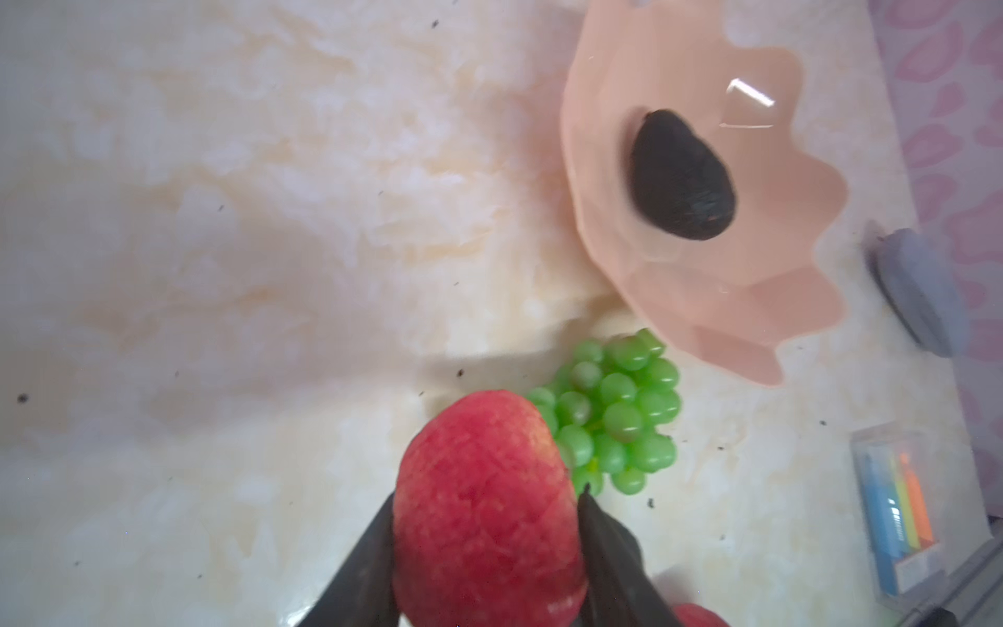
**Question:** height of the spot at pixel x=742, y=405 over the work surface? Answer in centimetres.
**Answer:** 0.0 cm

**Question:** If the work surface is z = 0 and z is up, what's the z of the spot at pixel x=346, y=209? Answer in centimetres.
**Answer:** 0.0 cm

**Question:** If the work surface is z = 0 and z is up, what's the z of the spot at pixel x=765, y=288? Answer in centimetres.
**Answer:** 3.5 cm

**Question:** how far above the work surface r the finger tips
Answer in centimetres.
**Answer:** 10.7 cm

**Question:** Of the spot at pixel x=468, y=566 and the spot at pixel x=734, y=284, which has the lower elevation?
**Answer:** The spot at pixel x=734, y=284

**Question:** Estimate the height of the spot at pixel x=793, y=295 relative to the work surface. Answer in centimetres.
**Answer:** 4.9 cm

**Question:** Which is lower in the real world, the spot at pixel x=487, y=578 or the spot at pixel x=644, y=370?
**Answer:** The spot at pixel x=644, y=370

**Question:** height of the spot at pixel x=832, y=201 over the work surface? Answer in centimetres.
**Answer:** 6.3 cm

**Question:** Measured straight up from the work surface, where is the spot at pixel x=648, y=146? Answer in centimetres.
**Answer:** 3.8 cm

